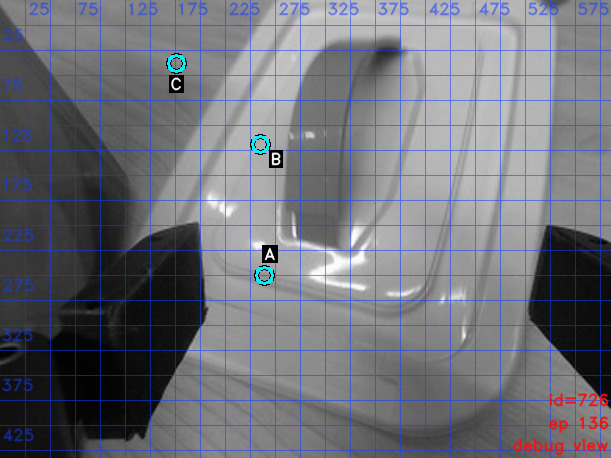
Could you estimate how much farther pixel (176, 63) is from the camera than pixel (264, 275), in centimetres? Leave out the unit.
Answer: 9.0
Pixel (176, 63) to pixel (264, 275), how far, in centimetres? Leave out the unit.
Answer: 16.7
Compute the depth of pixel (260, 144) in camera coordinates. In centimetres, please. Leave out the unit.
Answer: 21.4
